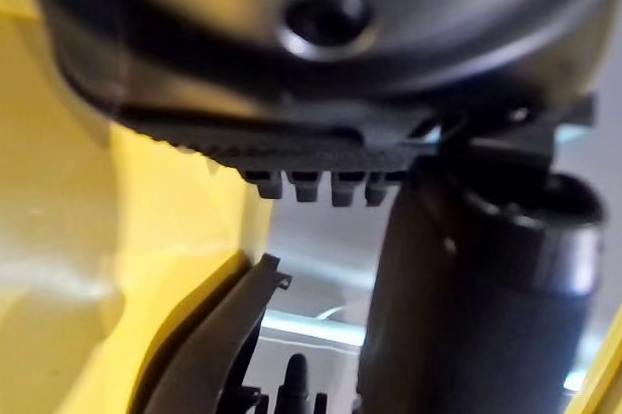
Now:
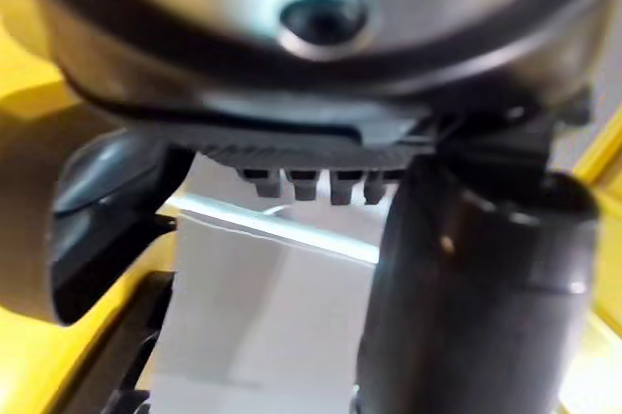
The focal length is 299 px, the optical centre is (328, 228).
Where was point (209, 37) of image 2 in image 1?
on the gripper
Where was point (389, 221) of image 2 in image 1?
on the gripper
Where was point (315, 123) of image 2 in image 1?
on the gripper
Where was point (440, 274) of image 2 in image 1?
on the gripper
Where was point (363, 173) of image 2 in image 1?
on the gripper
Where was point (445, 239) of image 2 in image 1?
on the gripper
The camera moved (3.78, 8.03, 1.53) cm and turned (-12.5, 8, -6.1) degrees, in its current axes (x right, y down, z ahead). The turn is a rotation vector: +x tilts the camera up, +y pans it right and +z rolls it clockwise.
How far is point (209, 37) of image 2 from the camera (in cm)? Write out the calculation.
Match in image 1: it moves with the camera, so can't triangulate
Depth by eye ≈ 4.3 cm
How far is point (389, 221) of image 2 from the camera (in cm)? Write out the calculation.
Match in image 1: it moves with the camera, so can't triangulate
Depth by eye ≈ 6.5 cm
